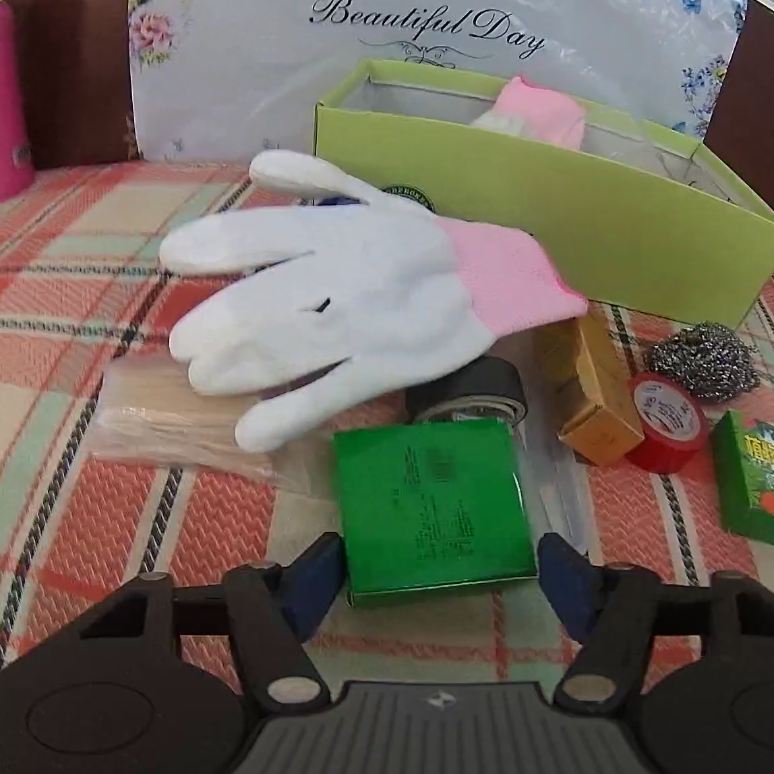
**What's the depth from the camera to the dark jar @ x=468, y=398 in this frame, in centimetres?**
18.0 cm

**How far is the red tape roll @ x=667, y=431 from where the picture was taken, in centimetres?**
20.5 cm

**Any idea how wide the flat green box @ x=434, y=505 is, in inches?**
2.4 in

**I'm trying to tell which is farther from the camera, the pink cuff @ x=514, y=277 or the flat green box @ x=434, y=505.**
The pink cuff

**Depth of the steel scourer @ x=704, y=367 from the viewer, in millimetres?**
222 mm

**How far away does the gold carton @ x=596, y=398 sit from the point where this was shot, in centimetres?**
18.3 cm

